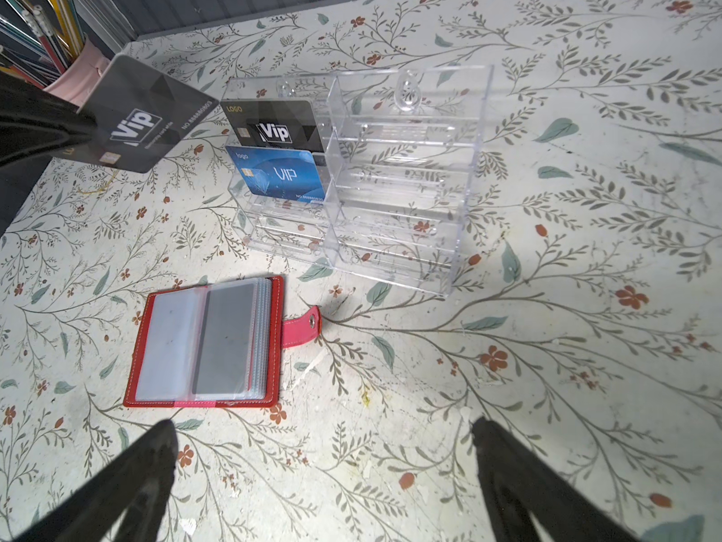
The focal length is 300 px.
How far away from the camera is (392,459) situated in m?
0.208

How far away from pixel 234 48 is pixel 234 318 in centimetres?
40.0

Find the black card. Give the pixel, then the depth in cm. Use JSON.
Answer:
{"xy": [271, 127], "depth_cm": 22.9}

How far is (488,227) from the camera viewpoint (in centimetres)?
24.9

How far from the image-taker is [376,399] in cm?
22.3

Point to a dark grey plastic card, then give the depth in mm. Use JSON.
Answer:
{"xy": [140, 116], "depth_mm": 139}

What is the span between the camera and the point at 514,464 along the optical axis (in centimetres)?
8.6

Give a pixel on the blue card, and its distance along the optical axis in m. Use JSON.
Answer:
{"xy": [280, 176], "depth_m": 0.254}

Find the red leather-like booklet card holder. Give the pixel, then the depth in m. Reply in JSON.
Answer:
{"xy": [173, 347], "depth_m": 0.264}

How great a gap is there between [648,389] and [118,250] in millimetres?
496

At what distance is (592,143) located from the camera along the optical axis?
0.255 m

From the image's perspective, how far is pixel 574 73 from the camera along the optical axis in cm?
28.0

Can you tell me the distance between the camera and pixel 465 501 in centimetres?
19.3

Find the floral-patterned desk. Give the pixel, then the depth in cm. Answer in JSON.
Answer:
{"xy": [567, 376], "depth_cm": 20.6}

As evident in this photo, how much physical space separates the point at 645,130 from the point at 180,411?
0.428 meters

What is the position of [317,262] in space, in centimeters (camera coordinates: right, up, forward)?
(-4.2, 0.8, 27.5)

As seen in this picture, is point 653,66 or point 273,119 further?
point 653,66

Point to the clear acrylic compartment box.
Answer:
(402, 188)

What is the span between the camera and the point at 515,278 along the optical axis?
0.233 meters

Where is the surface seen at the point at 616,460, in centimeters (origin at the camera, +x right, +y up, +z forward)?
(14.1, -9.9, 18.7)

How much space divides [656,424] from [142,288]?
1.412 ft

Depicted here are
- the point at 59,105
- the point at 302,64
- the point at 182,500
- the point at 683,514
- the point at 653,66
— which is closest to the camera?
the point at 59,105

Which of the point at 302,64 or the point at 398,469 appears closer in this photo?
the point at 398,469
